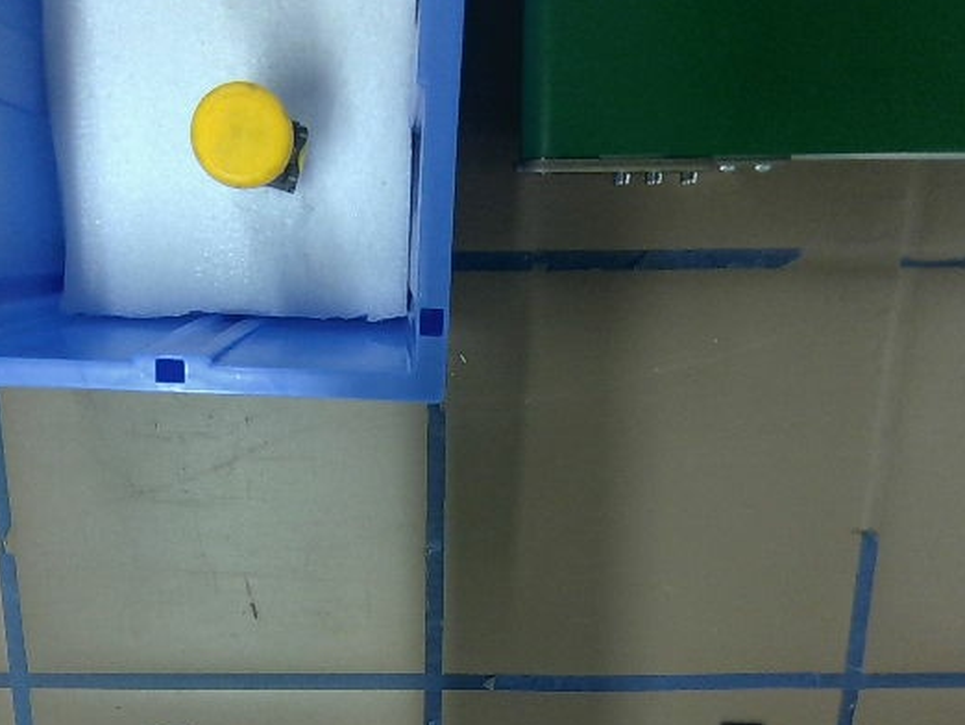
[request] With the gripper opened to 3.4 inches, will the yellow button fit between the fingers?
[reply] yes
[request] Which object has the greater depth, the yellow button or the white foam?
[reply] the white foam
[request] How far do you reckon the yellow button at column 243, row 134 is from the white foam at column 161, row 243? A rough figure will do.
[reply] 4 inches
